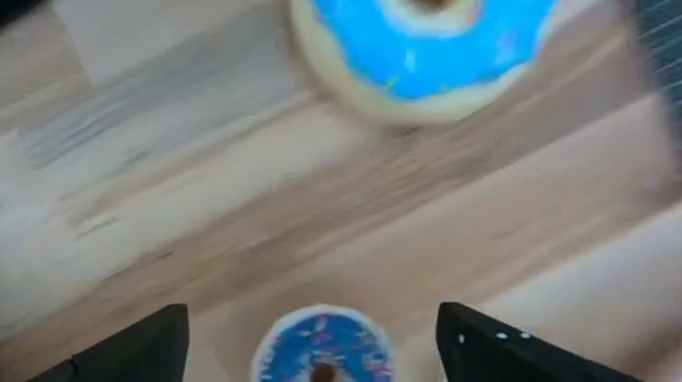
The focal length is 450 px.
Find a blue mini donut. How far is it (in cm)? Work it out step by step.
Pixel: (326, 338)
Edge pixels: (254, 374), (391, 374)
Size in pixels = 391 - 254 = 137 px
True size: about 4.7 cm
Distance = focal length * true size / size in pixels = 450 * 4.7 / 137 = 15.4 cm
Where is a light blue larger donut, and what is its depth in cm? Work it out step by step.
Pixel: (419, 64)
Edge pixels: (340, 46), (537, 46)
Size in pixels = 537 - 340 = 197 px
True size: about 6.1 cm
Distance = focal length * true size / size in pixels = 450 * 6.1 / 197 = 13.9 cm
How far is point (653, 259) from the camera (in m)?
0.180
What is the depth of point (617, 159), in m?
0.174
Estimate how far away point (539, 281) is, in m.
0.176
